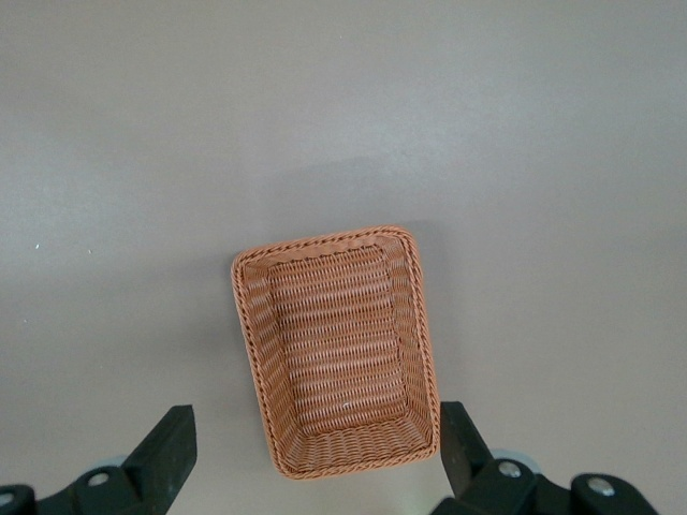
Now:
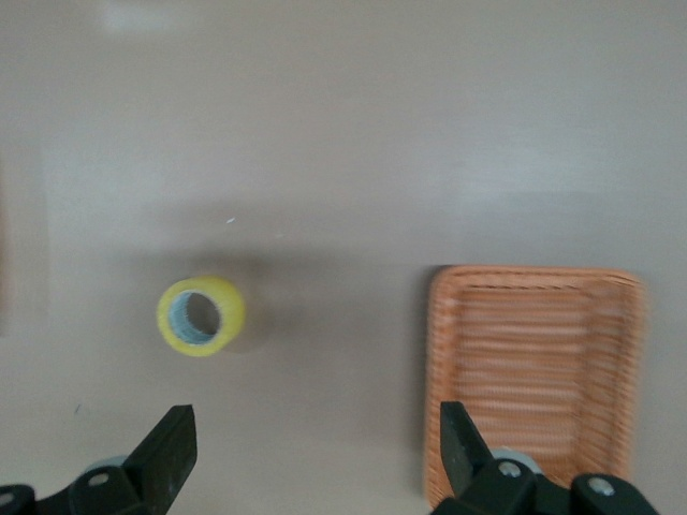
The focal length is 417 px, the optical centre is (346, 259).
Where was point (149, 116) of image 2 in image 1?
out of view
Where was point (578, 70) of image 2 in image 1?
[327, 43]
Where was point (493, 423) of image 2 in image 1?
[329, 384]
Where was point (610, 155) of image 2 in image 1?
[374, 118]
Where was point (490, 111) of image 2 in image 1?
[256, 95]
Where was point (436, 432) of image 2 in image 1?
[268, 405]
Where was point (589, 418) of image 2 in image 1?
[408, 361]
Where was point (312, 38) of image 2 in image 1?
[69, 50]
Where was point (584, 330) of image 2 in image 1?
[387, 283]
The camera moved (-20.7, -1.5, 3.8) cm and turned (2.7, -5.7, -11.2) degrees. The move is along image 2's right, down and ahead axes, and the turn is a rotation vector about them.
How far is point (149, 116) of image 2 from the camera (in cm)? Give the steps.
Same point in image 1: out of view, so can't triangulate
Depth by eye ≈ 58.8 cm
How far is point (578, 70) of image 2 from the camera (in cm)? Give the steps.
Same point in image 1: (327, 43)
Lens distortion: small
Without the rotation = (327, 43) rotated by (-2.7, 5.7, 11.2) degrees = (408, 71)
Parallax in x = 408 - 578 = -170 px
Pixels from centre = 408 - 346 = 62 px
Depth = (focal length · move right - pixels from centre · move ahead) / parallax = (417 · (-20.7) - 62 · 3.8) / (-170) = (-8631.9 - 235.6) / (-170) = -8867.5 / (-170) = 52.2 cm
